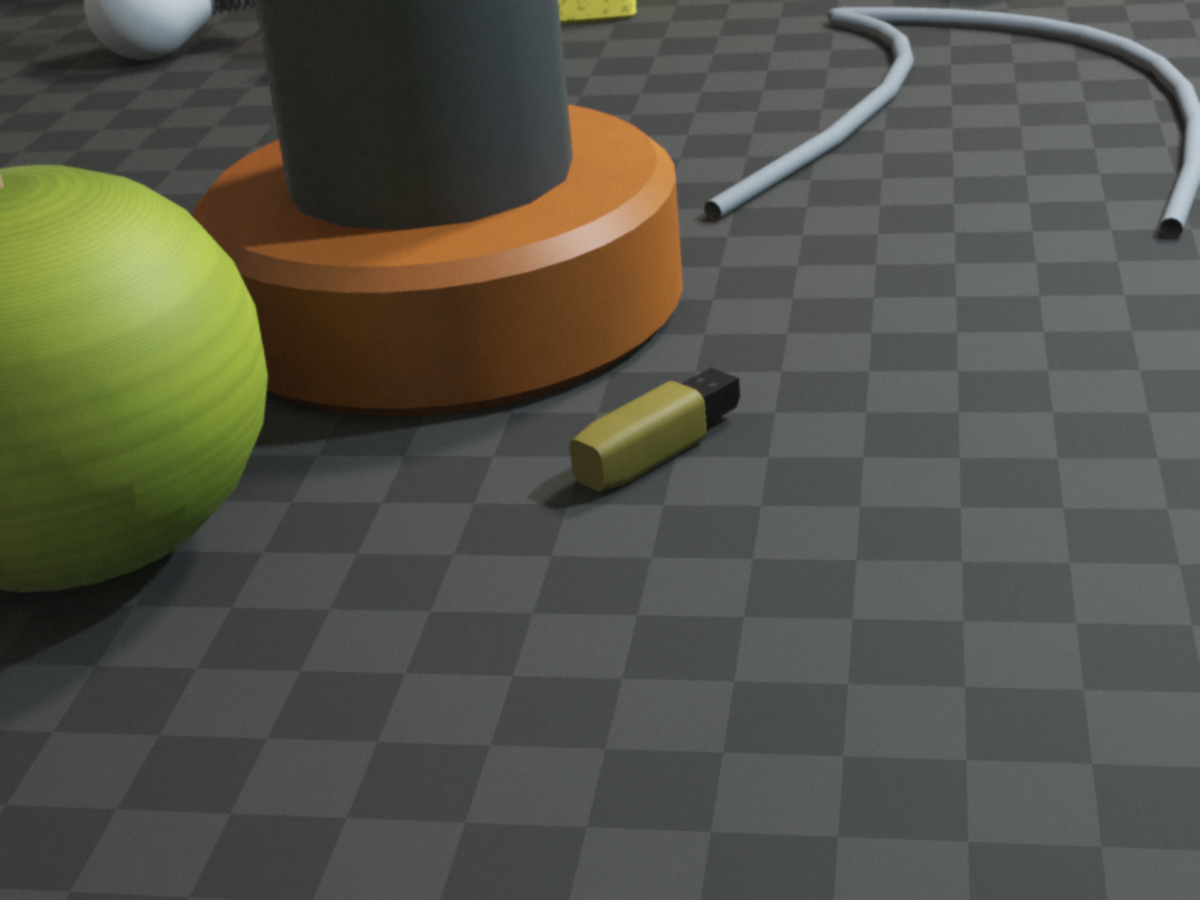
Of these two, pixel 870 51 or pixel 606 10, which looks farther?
pixel 606 10

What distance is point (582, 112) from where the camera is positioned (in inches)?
18.23

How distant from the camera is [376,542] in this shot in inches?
14.22

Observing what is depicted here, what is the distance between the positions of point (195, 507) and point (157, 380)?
0.094 feet

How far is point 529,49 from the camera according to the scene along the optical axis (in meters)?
0.401

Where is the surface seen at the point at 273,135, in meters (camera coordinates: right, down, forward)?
(-0.099, -0.096, 0.575)

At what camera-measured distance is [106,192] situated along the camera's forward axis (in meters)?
0.334

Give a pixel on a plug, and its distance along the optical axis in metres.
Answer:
(651, 429), 0.371 metres

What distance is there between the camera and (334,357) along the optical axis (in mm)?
398

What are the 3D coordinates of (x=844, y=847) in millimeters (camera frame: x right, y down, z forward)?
(36, 58, 275)

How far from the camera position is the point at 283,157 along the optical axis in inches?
16.73

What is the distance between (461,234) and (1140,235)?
0.170m

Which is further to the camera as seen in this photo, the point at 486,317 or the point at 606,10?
the point at 606,10

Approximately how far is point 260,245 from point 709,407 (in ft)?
0.339

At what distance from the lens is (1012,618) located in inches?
12.68

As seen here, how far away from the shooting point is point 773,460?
37.6 cm

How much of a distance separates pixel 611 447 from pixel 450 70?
88 mm

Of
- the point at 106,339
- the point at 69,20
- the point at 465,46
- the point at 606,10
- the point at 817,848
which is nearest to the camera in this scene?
the point at 817,848
